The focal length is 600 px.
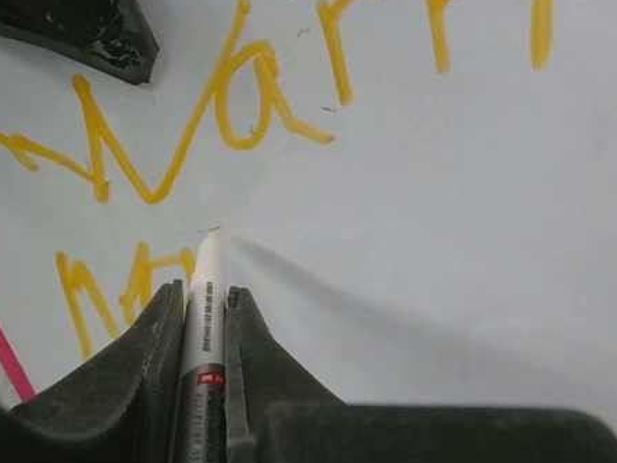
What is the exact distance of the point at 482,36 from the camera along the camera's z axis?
189 mm

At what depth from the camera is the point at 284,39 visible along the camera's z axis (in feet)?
0.585

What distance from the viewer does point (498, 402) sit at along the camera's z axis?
0.816 ft

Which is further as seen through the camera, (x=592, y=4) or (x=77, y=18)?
(x=592, y=4)

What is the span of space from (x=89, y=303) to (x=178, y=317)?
96 mm

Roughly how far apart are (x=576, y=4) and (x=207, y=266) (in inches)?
5.30

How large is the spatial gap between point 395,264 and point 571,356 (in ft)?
0.276

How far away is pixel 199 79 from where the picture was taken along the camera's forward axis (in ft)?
0.586

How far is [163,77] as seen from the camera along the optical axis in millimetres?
177

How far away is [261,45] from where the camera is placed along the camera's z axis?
7.00 inches

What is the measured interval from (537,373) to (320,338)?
0.088 metres

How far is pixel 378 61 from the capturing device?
186mm

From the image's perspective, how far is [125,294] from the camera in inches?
8.03

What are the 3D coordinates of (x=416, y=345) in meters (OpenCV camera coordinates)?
(0.039, 0.042, 0.231)

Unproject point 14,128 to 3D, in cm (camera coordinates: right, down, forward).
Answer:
(-9.0, -3.2, 17.5)

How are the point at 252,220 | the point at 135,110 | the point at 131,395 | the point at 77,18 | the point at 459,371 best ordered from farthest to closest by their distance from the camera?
1. the point at 459,371
2. the point at 252,220
3. the point at 135,110
4. the point at 77,18
5. the point at 131,395

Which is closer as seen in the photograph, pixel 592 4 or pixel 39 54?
pixel 39 54

